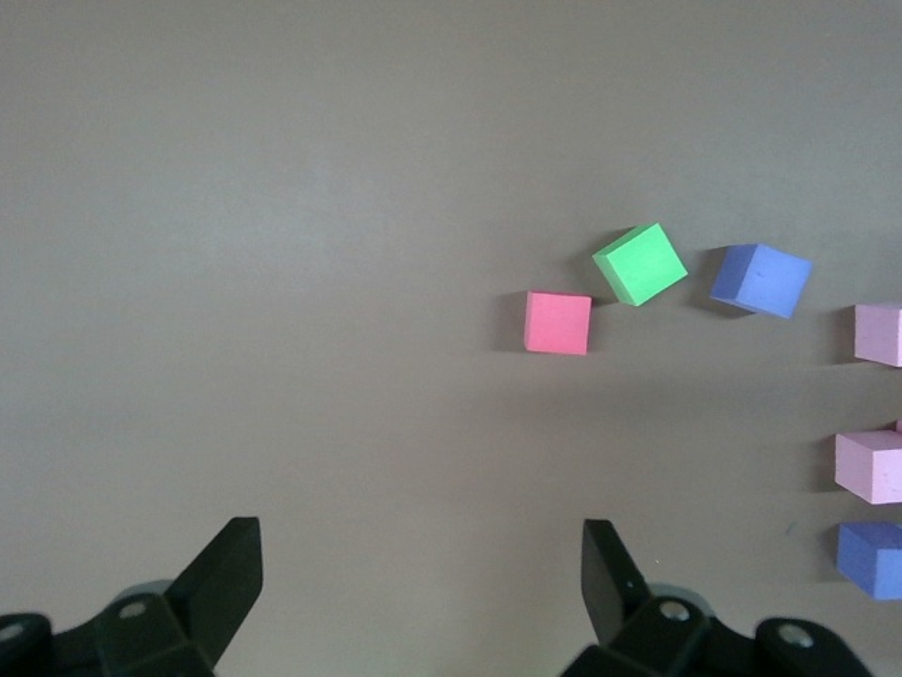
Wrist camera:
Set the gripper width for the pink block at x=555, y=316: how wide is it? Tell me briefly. The pink block at x=555, y=316 measures 6.3 cm across.
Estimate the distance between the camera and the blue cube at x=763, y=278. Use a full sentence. The distance between the lens and the blue cube at x=763, y=278 is 54.5 cm.
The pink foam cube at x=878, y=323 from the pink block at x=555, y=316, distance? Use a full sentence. The distance separating the pink foam cube at x=878, y=323 and the pink block at x=555, y=316 is roughly 35.3 cm.
